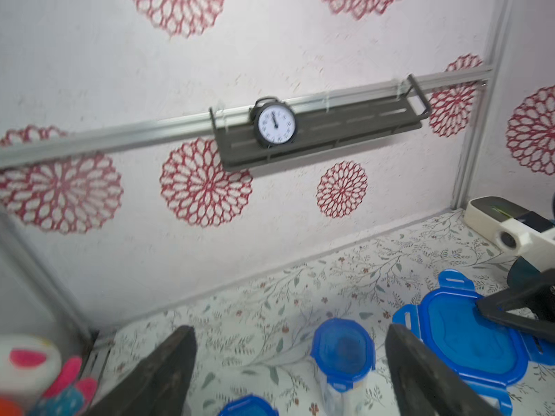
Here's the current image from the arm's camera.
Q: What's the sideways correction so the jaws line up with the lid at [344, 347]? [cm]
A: 6.6 right
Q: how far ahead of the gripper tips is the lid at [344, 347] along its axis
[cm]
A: 14.2
